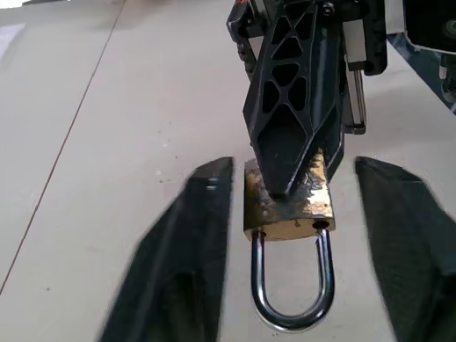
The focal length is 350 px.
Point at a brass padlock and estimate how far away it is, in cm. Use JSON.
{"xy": [306, 215], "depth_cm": 8.2}
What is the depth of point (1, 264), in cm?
24.6
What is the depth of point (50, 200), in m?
0.29
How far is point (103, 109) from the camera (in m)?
0.38
